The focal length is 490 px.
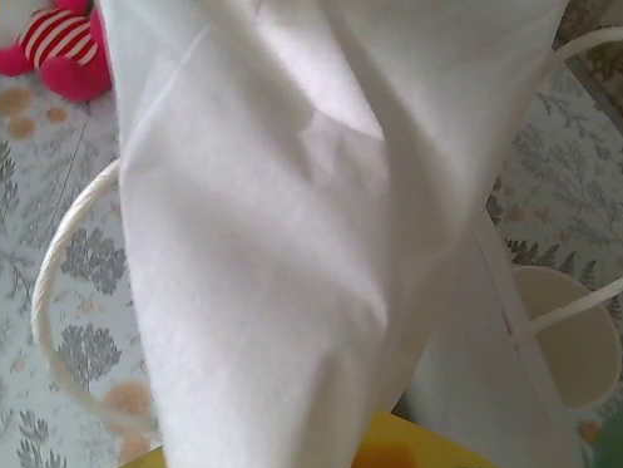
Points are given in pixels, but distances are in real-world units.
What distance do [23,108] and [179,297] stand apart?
569mm

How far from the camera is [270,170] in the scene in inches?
2.53

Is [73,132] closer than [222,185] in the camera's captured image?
No

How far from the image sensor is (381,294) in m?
0.063

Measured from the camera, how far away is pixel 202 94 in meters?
0.066

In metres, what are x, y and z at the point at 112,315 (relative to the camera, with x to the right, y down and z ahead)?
(-0.179, 0.073, 0.432)

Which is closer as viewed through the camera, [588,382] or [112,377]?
[588,382]

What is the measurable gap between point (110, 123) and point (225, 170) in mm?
513

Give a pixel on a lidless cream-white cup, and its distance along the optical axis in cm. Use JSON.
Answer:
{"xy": [567, 350], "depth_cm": 30.4}

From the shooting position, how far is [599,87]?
0.617 metres

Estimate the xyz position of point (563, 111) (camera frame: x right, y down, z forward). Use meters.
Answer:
(0.294, -0.144, 0.576)

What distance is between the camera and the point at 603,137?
56.4 cm

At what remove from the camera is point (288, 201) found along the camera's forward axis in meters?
0.064

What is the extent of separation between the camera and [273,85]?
0.234 ft

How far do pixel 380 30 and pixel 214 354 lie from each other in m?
0.061

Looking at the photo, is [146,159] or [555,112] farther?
[555,112]

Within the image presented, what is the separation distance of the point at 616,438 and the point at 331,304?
45.1 cm

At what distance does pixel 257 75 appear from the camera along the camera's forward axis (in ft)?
0.231
